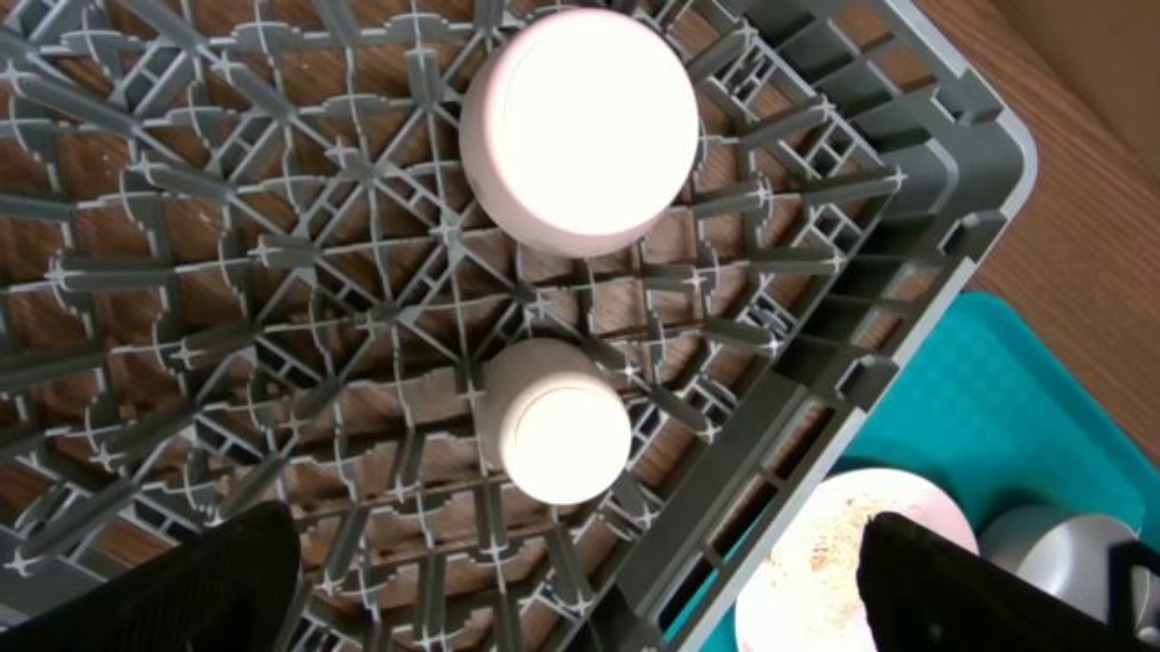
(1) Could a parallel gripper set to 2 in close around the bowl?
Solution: nope
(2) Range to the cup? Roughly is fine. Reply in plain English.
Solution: Maybe 10 in.
